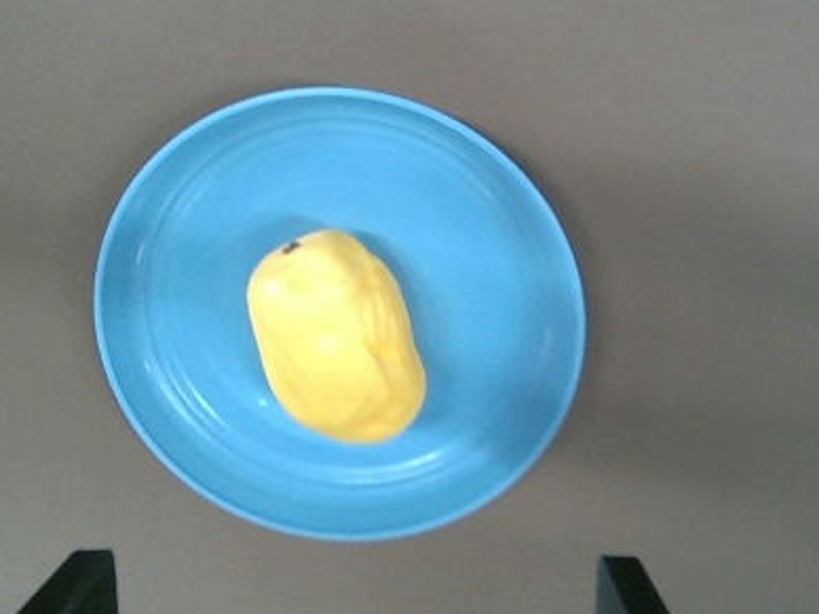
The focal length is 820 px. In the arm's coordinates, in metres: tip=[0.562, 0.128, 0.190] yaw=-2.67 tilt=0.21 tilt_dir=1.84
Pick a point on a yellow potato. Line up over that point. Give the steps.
Yellow potato: at (326, 302)
Going straight down, the gripper lands at: (403, 300)
Error right in the picture ≈ -0.027 m
Error up in the picture ≈ 0.006 m
Picture right, in the arm's axes = (cos(yaw), sin(yaw)) = (cos(-2.67), sin(-2.67)) = (-0.891, -0.454)
Picture up, in the arm's axes = (-sin(yaw), cos(yaw)) = (0.454, -0.891)
Move = error right · picture right + error up · picture up = -0.027 · (-0.891, -0.454) + 0.006 · (0.454, -0.891) = (0.027, 0.007) m
Goal = tip + move = (0.562, 0.128) + (0.027, 0.007) = (0.589, 0.135) m
Length of the move = √(0.027² + 0.007²) = 0.028 m
Already lined up (within 0.02 m)? 0.028 ≥ 0.02, so no
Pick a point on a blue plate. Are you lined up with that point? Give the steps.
Blue plate: at (275, 167)
Going straight down, the gripper lands at: (403, 300)
Error right in the picture ≈ -0.052 m
Error up in the picture ≈ 0.046 m
Picture right, in the arm's axes = (cos(yaw), sin(yaw)) = (cos(-2.67), sin(-2.67)) = (-0.891, -0.454)
Picture up, in the arm's axes = (-sin(yaw), cos(yaw)) = (0.454, -0.891)
Move = error right · picture right + error up · picture up = -0.052 · (-0.891, -0.454) + 0.046 · (0.454, -0.891) = (0.067, -0.017) m
Goal = tip + move = (0.562, 0.128) + (0.067, -0.017) = (0.629, 0.111) m
Length of the move = √(0.067² + (-0.017)²) = 0.069 m
Lined up (within 0.02 m)? 0.069 ≥ 0.02, so no
